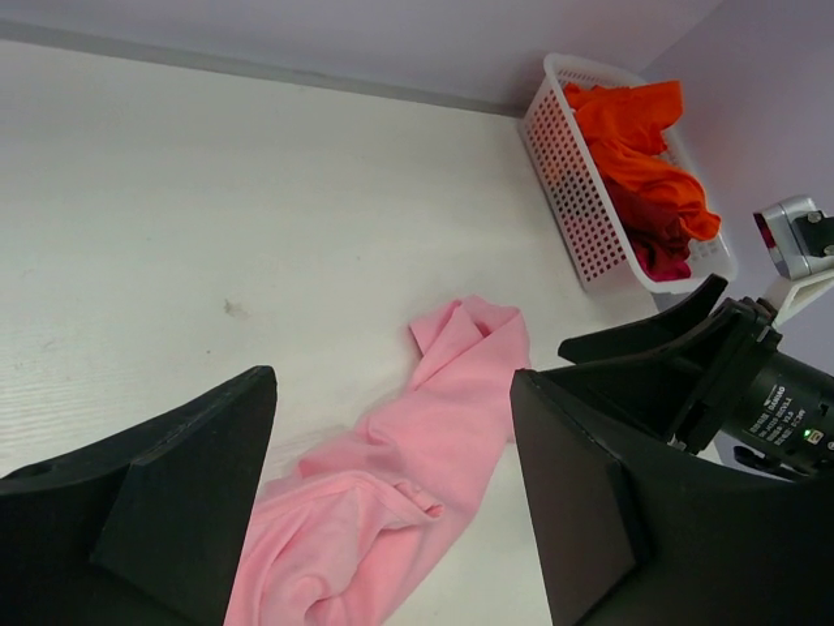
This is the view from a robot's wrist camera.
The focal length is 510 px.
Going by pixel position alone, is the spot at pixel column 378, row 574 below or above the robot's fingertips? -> Below
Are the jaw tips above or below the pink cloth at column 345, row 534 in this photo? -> Above
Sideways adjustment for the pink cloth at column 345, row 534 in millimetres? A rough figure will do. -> Left 39 millimeters
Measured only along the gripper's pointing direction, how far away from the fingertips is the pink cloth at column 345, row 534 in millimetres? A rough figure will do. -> Approx. 25 millimeters
